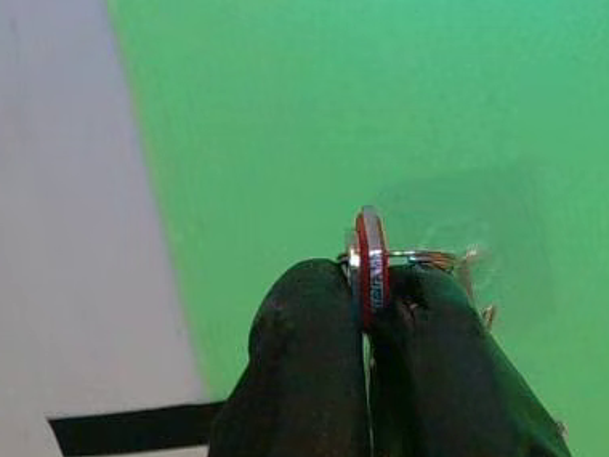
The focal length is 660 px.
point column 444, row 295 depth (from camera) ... 8.1cm
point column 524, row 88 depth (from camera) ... 19.8cm
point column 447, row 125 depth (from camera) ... 20.4cm
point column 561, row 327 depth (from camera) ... 20.9cm
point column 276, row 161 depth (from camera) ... 21.5cm
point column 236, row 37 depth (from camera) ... 20.9cm
